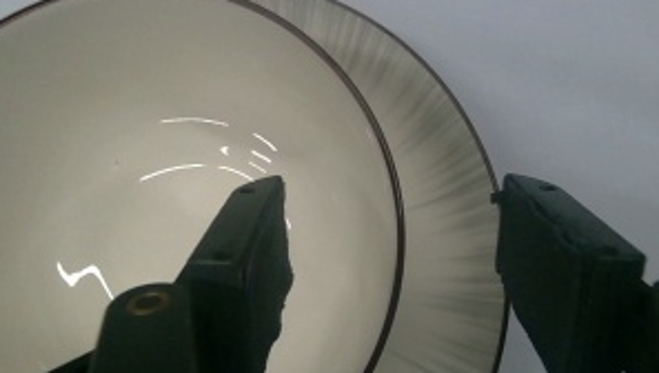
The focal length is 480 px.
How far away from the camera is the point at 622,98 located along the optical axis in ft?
0.579

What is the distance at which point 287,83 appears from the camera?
0.520 feet

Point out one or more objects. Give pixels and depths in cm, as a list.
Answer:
- white plate (438, 249): 15.1 cm
- white bowl (105, 225): 17.6 cm

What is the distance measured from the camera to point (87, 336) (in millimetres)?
171

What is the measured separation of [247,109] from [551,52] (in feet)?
0.384

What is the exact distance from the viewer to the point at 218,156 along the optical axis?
0.584 feet

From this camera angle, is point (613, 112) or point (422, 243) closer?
point (422, 243)

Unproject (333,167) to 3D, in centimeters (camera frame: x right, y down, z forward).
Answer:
(0.2, -0.6, 16.4)

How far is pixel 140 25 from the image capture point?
15.7cm

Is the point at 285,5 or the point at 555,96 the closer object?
the point at 285,5

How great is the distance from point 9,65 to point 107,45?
0.029 meters

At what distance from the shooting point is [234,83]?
166 mm

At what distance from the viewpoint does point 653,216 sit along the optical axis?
16.8cm

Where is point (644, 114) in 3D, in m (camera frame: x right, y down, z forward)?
(0.119, -0.027, 0.175)

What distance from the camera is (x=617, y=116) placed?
175 millimetres

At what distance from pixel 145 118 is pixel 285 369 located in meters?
0.101

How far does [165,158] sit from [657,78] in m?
0.187
